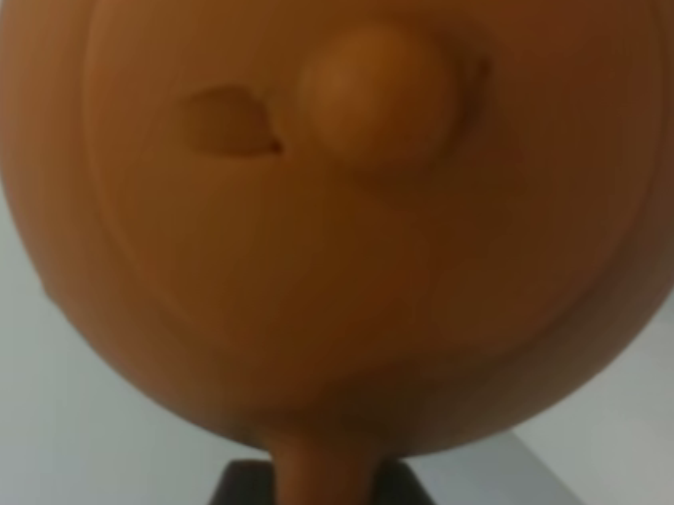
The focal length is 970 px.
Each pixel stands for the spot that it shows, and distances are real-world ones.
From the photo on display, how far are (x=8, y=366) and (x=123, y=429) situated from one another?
42 mm

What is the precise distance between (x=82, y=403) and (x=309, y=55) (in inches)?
9.69

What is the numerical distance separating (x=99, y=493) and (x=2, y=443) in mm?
35

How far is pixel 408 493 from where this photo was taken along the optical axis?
10.8 cm

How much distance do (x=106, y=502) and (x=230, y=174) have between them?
0.241 m

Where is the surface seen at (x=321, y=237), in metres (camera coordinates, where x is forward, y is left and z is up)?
(0.088, 0.001, 0.001)

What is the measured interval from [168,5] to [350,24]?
0.053 feet

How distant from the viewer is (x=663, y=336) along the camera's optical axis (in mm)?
242

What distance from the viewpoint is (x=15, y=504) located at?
30.4 centimetres

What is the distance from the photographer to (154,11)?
0.085 meters

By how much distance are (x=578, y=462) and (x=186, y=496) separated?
0.124 meters

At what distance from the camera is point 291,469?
0.098m

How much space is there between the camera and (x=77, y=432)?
30.6 centimetres

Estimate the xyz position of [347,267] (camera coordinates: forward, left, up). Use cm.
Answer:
(8.9, -0.1, -0.1)

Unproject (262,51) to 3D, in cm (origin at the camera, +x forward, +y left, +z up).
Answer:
(8.5, 0.6, 1.8)

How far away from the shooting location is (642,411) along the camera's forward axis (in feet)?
0.874

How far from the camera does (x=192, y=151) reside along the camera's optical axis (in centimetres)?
8.7

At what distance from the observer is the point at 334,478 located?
0.322ft
